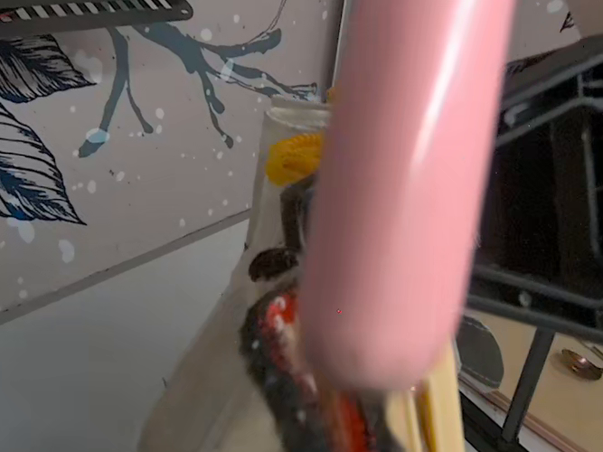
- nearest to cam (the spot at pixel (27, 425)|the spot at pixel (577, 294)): the spot at pixel (577, 294)
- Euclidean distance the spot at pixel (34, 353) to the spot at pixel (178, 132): 12.3 inches
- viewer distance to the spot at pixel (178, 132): 32.4 inches
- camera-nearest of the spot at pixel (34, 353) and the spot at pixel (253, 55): the spot at pixel (34, 353)
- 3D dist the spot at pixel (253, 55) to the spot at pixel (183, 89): 4.9 inches
